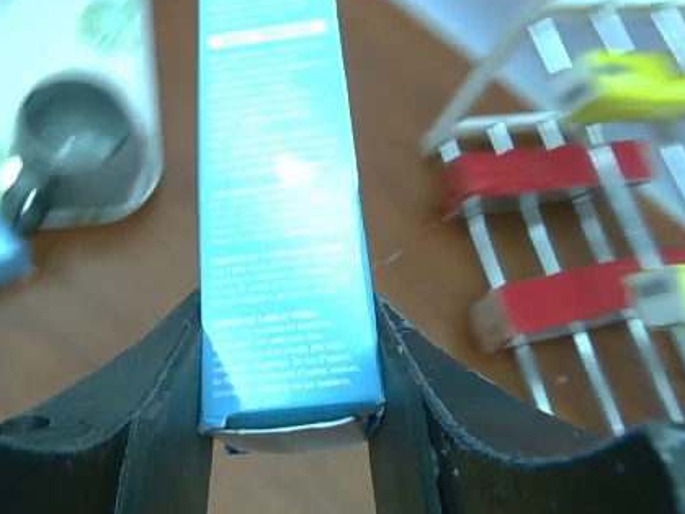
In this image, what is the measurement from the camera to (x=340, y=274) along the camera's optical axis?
122 millimetres

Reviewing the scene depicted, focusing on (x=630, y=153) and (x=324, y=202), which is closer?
(x=324, y=202)

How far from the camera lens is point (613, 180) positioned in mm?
563

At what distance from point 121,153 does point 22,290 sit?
13.7 centimetres

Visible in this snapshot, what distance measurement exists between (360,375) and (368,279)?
0.018 m

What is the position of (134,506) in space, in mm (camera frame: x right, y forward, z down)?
(-22, 67, 26)

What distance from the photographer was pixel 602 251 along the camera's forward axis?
2.028 feet

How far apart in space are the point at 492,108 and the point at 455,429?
63.6cm

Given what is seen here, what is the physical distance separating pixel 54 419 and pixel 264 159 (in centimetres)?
7.2

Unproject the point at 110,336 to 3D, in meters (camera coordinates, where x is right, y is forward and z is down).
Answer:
(-0.179, 0.488, 0.061)

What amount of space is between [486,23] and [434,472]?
690 millimetres

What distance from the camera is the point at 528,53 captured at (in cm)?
67.9

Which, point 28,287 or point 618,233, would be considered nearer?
point 28,287

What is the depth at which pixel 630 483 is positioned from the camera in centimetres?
3.9

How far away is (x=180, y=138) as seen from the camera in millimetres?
566

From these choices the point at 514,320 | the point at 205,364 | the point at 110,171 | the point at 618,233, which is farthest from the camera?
the point at 618,233

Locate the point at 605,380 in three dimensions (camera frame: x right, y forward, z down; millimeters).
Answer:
(229, 581, 107)

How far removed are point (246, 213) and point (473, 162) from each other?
1.420 ft

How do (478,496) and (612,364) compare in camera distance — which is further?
(612,364)

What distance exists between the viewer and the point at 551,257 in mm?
601

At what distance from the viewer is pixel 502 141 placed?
0.620 m

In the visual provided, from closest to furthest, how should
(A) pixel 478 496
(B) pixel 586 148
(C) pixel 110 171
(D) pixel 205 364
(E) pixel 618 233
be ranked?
1. (A) pixel 478 496
2. (D) pixel 205 364
3. (C) pixel 110 171
4. (B) pixel 586 148
5. (E) pixel 618 233

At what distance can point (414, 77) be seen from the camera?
657mm
